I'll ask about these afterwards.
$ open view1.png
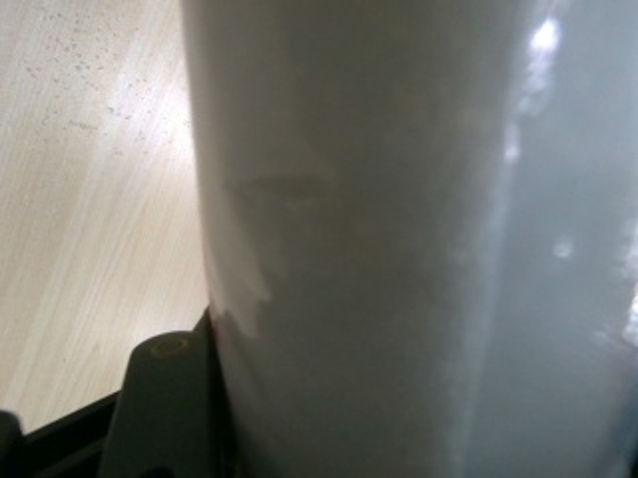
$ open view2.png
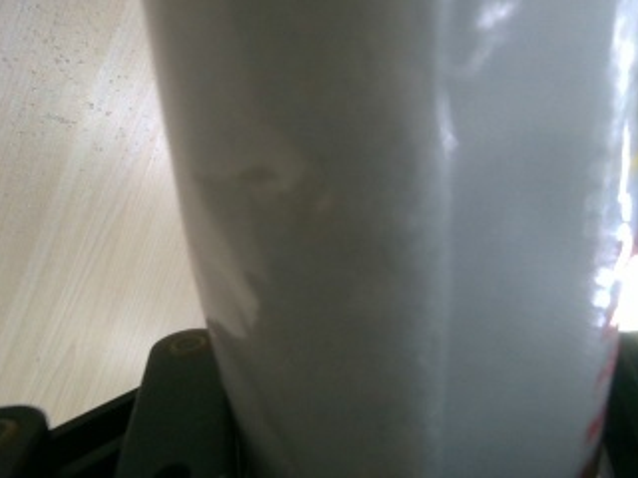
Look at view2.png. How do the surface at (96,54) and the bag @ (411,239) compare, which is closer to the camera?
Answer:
That's the bag @ (411,239).
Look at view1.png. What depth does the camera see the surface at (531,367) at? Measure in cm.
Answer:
The camera is 5.8 centimetres from the surface at (531,367).
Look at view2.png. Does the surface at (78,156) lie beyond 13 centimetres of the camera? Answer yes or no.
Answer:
yes
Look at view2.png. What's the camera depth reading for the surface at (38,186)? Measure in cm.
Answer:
Its depth is about 22.7 centimetres.
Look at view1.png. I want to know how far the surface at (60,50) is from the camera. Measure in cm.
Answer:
About 18.5 centimetres from the camera.
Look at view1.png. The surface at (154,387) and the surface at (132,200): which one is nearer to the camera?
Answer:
The surface at (154,387) is in front.
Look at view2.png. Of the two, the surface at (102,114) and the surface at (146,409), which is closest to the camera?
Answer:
I'd say the surface at (146,409).
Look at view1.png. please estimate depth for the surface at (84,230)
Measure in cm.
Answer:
Somewhere near 24.4 centimetres.
